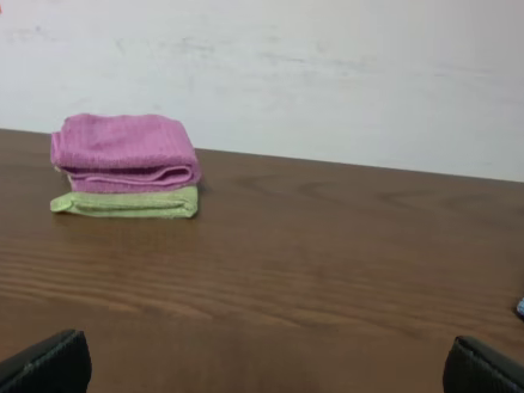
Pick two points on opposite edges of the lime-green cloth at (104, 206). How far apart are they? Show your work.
Actual size ≈ 15.8 cm
Edge pixels: (50, 209), (197, 201)
Size in pixels = √((197 − 50)² + (209 − 201)²) = 147 px
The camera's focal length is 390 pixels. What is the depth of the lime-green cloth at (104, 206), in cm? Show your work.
Depth = focal length × actual size ÷ size in pixels = 390 × 15.8 ÷ 147 = 41.9 cm
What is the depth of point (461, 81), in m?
0.581
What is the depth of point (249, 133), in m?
0.620
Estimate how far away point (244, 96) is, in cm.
59.2
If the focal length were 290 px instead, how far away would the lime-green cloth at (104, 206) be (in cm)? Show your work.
Depth = focal length × actual size ÷ size in pixels = 290 × 15.8 ÷ 147 = 31.2 cm
